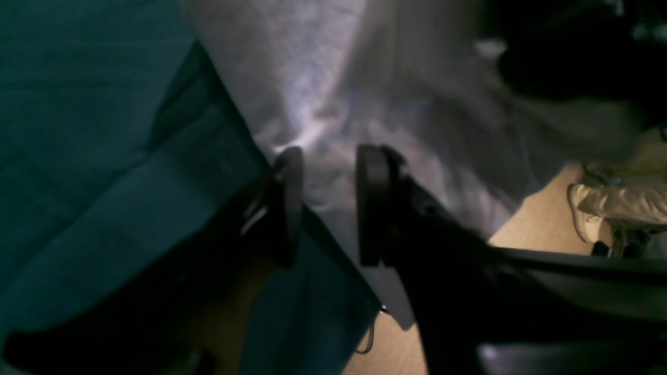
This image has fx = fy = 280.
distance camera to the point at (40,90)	5.5 inches
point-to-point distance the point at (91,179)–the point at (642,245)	93.4 inches
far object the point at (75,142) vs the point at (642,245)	the point at (642,245)
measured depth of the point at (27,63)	5.4 inches
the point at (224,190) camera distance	6.6 inches
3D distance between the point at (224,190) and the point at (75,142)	3.0 inches
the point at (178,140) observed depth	6.4 inches
